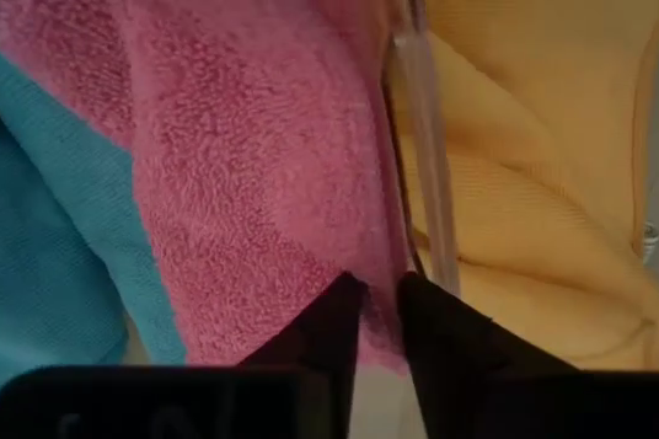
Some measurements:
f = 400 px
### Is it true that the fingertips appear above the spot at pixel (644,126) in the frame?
No.

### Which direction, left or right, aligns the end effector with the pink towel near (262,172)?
Left.

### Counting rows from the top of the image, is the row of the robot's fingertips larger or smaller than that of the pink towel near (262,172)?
Larger.

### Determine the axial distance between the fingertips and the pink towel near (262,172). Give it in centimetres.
About 0.8 centimetres.

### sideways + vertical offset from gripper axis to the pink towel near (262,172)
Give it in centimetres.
Left: 3.4 centimetres and up: 3.2 centimetres.

